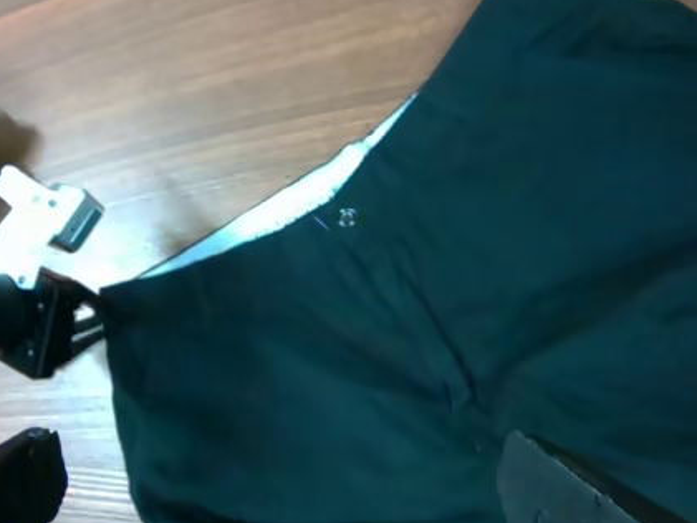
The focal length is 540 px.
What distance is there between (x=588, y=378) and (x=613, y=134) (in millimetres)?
158

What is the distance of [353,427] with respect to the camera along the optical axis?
35.7 cm

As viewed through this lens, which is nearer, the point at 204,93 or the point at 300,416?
the point at 300,416

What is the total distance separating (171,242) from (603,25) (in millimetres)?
357

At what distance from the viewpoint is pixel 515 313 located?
14.06 inches

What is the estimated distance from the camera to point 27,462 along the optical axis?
7.6 centimetres

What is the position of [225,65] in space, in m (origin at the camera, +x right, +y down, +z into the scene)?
(-0.111, -0.177, 0.475)

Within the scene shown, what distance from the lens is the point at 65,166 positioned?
49.5cm

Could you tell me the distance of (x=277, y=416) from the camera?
0.372 m

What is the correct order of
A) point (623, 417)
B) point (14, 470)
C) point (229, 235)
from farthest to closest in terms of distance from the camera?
point (229, 235)
point (623, 417)
point (14, 470)

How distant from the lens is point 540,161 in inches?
14.91

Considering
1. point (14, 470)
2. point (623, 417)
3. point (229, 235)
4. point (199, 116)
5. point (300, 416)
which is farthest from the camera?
point (199, 116)

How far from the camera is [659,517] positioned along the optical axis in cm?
6.8

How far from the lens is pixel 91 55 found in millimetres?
525

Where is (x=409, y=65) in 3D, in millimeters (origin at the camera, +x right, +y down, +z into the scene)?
(46, -153, 426)

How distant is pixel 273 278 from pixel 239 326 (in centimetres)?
4.5

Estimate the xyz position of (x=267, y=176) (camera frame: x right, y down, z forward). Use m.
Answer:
(-0.067, -0.069, 0.434)

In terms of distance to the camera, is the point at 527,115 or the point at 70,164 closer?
the point at 527,115

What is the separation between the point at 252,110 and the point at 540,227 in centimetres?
24.8

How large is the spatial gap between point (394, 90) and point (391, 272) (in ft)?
0.481

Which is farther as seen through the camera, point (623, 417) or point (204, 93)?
point (204, 93)

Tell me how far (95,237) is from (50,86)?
196 millimetres

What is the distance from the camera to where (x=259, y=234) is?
1.380 ft
